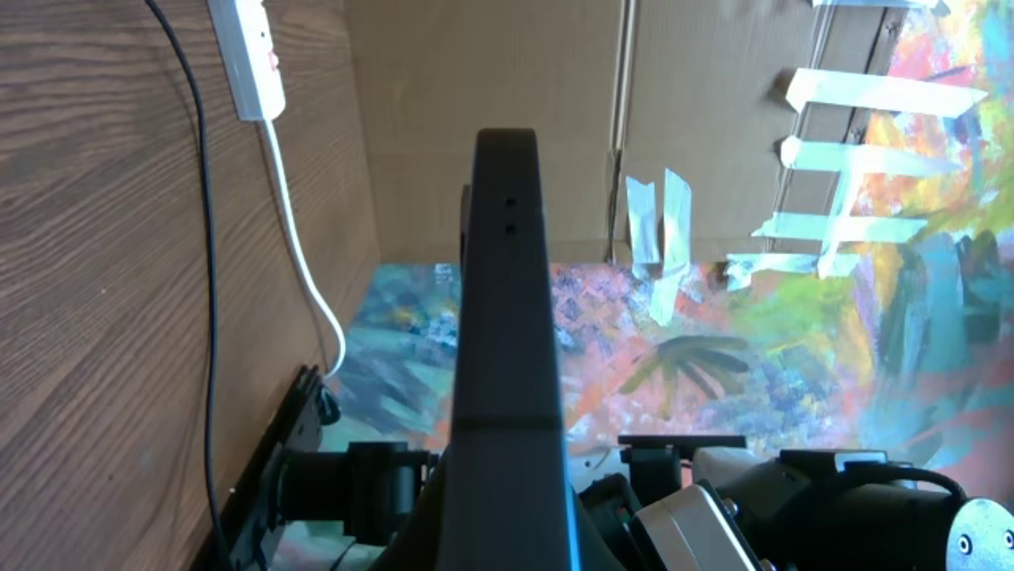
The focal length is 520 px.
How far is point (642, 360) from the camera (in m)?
1.13
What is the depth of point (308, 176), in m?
0.63
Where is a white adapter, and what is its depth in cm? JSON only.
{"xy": [244, 45], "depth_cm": 43.6}
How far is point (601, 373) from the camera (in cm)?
115.2
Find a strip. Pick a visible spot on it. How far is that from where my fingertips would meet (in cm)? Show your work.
Where the fingertips would meet: pixel (503, 468), depth ≈ 9.5 cm
Strip: pixel (835, 88), depth ≈ 85.1 cm
Ahead = object depth − fingertip depth = 85.1 − 9.5 = 75.6 cm
Right of the fingertips ≈ 54.7 cm
Down from the fingertips ≈ -36.4 cm
Total distance = √(ahead² + right² + down²) = √(75.6² + 54.7² + (-36.4)²) = 100.2 cm
